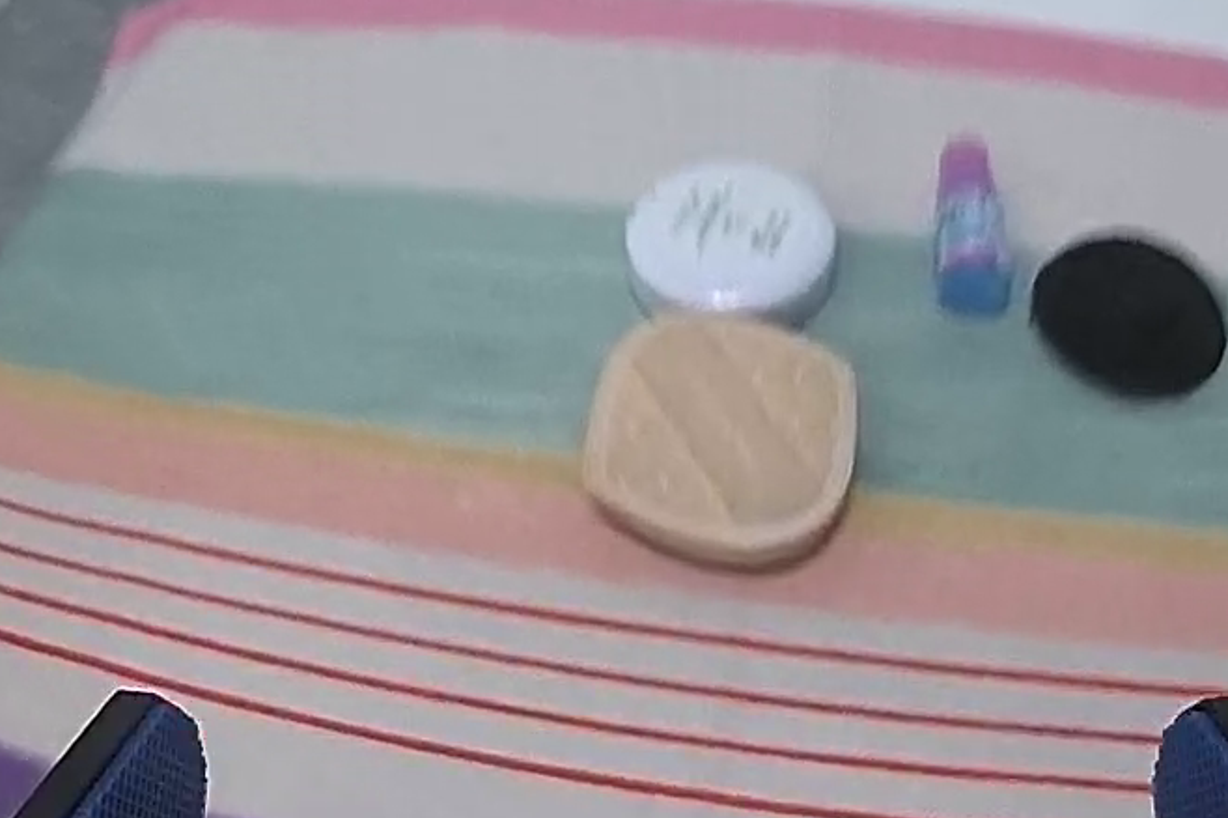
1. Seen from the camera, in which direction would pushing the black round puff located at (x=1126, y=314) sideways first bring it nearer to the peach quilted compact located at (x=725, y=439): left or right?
Left.
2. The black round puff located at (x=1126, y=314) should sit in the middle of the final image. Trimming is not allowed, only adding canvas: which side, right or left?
Right.
